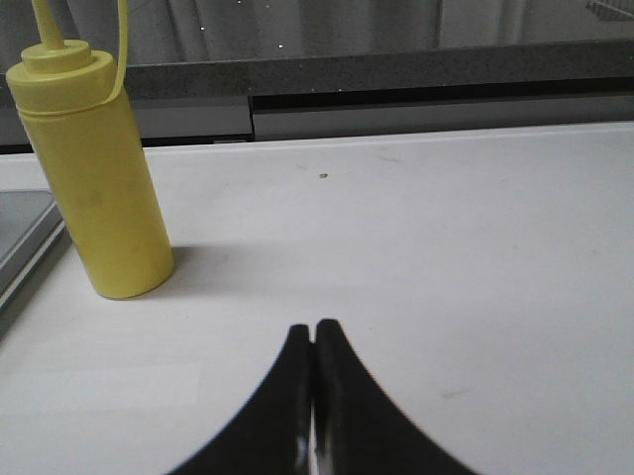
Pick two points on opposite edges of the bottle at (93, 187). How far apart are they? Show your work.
Real size ≈ 17.3 cm
Edge pixels: (66, 40), (114, 298)
Size in the image = √((114 − 66)² + (298 − 40)²) = 262 px
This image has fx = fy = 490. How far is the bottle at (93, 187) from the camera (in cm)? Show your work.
Distance from the camera = focal length × real size ÷ size in the image = 490 × 17.3 ÷ 262 = 32.4 cm
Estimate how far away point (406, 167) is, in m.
0.502
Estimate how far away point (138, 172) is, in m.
0.319
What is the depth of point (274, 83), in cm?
52.9
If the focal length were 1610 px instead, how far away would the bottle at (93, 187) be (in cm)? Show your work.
Distance from the camera = focal length × real size ÷ size in the image = 1610 × 17.3 ÷ 262 = 106.3 cm
